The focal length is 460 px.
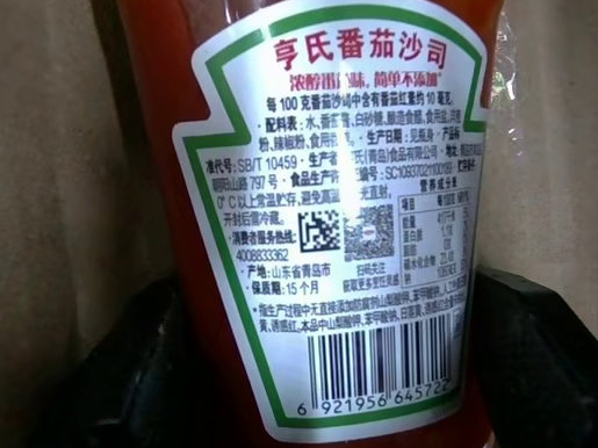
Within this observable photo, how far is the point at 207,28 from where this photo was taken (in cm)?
6.3

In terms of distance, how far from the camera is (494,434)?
0.086m

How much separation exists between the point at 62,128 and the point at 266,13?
0.143 feet

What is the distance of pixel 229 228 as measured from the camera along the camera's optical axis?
0.219ft

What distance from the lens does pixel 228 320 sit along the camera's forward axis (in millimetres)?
70

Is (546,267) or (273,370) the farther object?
(546,267)

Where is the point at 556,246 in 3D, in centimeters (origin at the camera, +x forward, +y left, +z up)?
(11.9, -6.6, -0.6)

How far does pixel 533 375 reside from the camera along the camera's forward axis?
0.069m

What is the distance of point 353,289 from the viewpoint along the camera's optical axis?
6.8 centimetres

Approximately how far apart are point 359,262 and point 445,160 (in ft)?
0.069

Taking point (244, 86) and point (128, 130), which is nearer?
point (244, 86)

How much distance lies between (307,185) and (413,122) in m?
0.018

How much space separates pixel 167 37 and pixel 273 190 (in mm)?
27

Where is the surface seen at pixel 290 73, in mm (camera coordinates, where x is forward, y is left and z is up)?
(64, 1, 21)

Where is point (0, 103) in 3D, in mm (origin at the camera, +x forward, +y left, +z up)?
(74, 50, 20)

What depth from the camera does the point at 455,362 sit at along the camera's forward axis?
0.255 ft

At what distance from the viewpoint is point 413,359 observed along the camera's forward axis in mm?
73

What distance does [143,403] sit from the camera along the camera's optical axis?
0.197 feet

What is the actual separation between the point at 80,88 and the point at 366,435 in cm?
7.9
